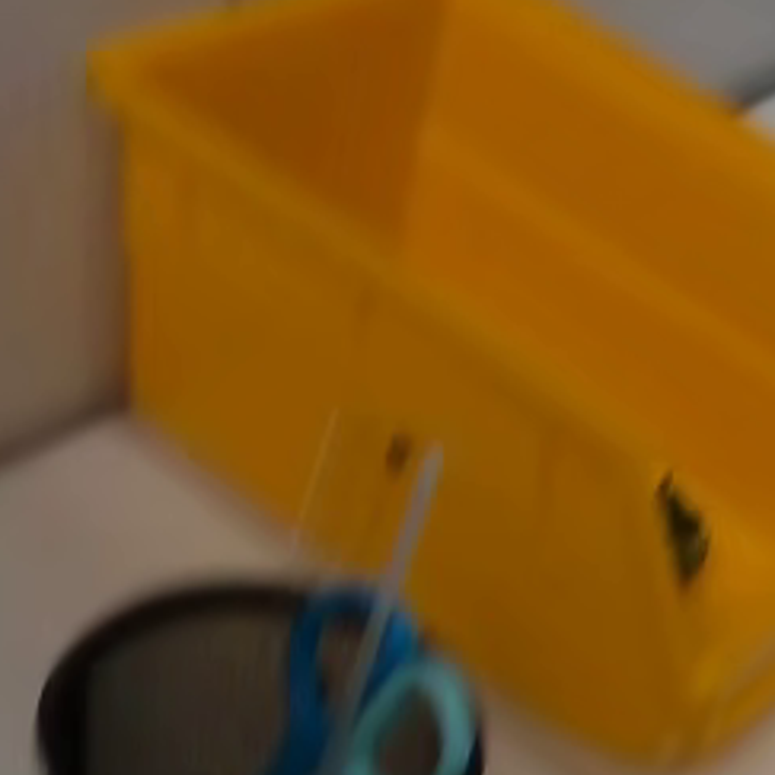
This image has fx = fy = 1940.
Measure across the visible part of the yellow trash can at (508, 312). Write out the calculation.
Physical size ≈ 16.6 cm
Endpoints: (350, 559), (664, 71)
Apparent size = √((664 - 350)² + (559 - 71)²) = 580 px
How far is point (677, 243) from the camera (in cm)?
57.5
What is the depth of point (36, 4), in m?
0.469
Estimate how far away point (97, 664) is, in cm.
37.9
